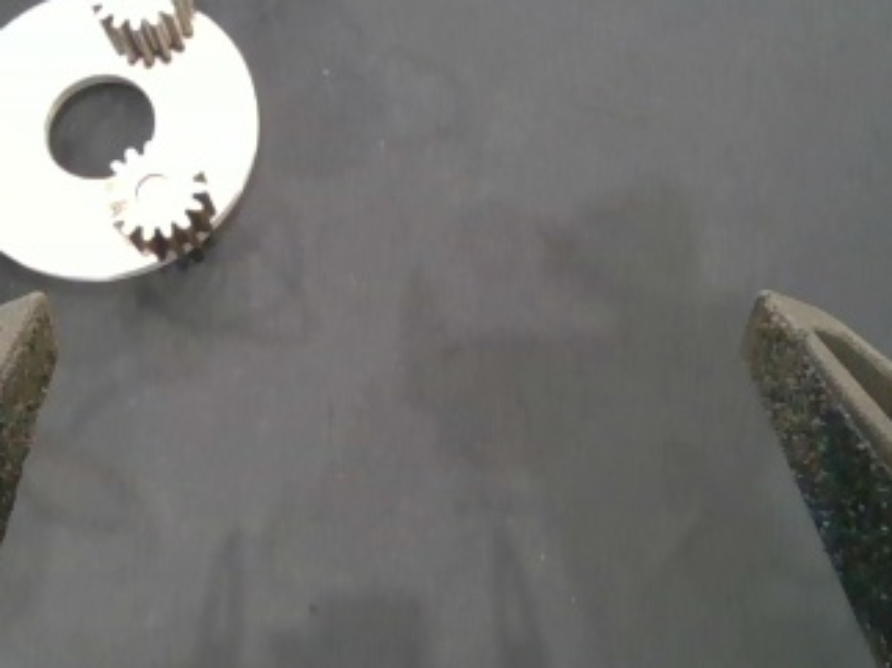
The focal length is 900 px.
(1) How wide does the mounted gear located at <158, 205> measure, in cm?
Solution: Just about 4.0 centimetres.
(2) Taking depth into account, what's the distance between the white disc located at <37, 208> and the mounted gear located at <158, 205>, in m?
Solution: Looks like 0.067 metres.
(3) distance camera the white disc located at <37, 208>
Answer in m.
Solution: It's 0.383 metres away.
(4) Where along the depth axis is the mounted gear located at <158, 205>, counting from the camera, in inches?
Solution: 13.8 inches or so.
